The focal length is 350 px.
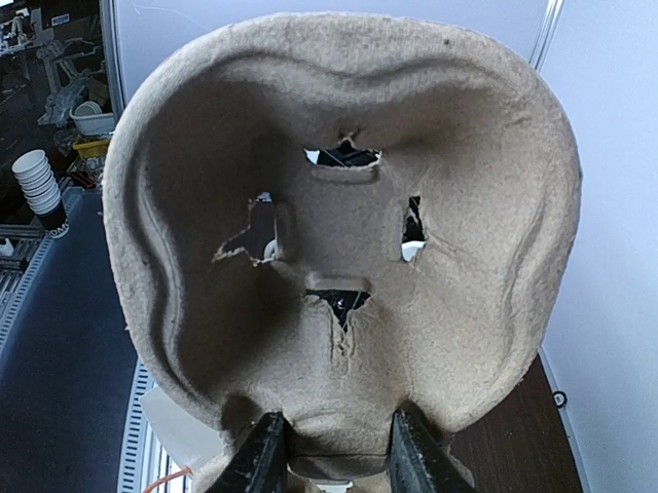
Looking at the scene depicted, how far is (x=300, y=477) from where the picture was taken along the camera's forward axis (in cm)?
9.3

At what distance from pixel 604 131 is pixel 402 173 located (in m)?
0.725

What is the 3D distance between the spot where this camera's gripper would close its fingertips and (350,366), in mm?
21

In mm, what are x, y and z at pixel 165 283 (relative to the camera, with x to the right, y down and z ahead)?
(-38, 9, 71)

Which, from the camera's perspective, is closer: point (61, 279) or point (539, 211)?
point (539, 211)

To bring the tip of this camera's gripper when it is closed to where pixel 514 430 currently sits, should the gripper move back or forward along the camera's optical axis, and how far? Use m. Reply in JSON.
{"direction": "forward", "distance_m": 0.450}

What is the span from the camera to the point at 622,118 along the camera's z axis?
48.8 cm

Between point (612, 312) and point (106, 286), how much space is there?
1.028m

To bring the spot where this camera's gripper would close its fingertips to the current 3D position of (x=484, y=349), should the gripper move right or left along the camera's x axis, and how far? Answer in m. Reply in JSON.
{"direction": "right", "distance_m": 0.038}

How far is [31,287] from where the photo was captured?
579 mm

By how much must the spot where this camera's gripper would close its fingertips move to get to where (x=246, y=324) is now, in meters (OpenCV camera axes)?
(-0.027, -0.031, 0.005)

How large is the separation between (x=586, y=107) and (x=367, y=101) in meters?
0.799

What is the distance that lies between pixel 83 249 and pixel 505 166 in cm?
88.1

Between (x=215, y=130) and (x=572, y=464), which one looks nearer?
(x=215, y=130)

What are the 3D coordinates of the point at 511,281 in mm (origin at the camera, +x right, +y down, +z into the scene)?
(40, 9, 72)

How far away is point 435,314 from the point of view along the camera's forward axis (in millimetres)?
97

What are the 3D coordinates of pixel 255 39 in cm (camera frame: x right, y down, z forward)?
(-1.4, -3.6, 5.3)

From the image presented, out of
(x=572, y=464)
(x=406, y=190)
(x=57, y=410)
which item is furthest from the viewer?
(x=572, y=464)

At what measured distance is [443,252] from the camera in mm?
93

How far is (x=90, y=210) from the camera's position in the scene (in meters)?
0.774

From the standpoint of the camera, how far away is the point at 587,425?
20.39 inches

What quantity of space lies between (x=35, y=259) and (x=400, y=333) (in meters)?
0.915

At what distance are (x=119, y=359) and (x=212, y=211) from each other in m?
0.615

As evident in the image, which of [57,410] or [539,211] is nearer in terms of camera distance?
[539,211]

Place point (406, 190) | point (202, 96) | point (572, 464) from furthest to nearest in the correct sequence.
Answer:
1. point (572, 464)
2. point (406, 190)
3. point (202, 96)

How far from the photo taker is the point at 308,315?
104 mm

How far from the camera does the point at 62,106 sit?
0.779 meters
